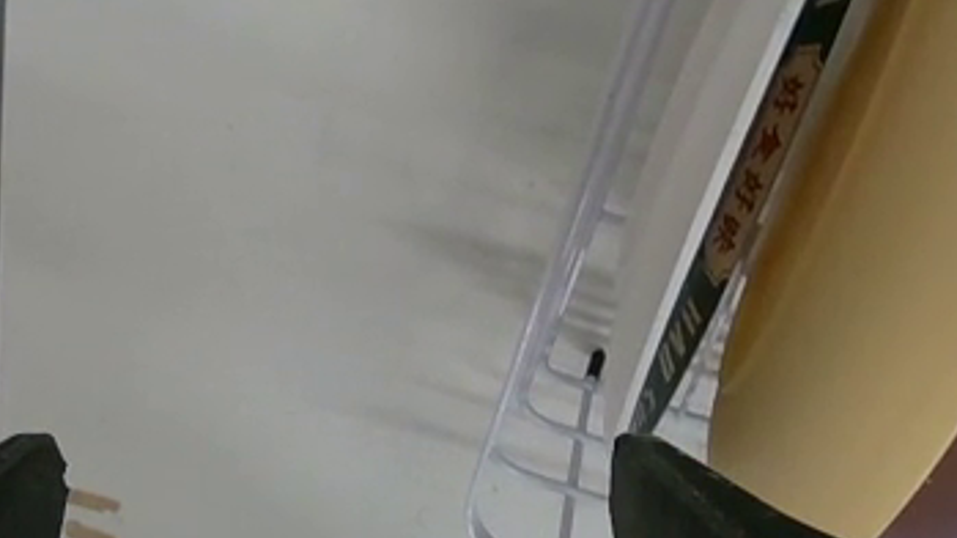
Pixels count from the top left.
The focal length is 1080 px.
Would the green-rimmed plate located at (763, 152) get closer to the centre if the camera's view shifted right?
A: yes
B: no
A

Would you need to subtract from the green-rimmed plate located at (763, 152)'s x-coordinate to reach the centre's x?
A: yes
B: no
A

